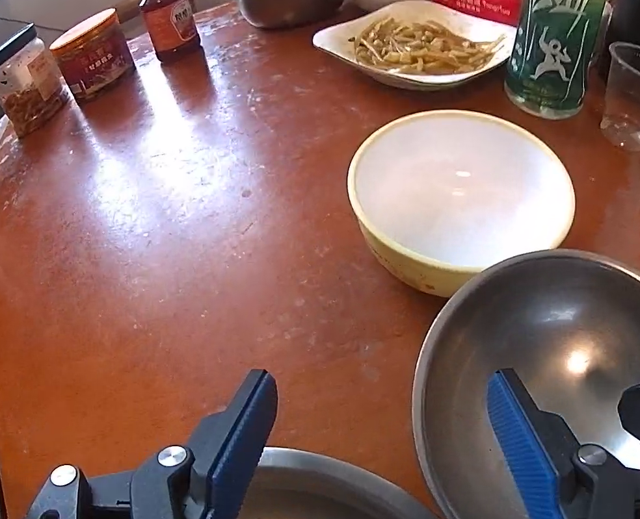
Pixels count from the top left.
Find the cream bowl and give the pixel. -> (460,195)
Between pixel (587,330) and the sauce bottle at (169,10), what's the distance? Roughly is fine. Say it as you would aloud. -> Fifty-one centimetres.
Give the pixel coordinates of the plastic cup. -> (639,91)
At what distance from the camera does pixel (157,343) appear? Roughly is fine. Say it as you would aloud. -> Twenty-one centimetres.
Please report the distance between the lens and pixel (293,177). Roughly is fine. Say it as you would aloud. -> Twenty-seven centimetres.
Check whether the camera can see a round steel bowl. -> Yes.
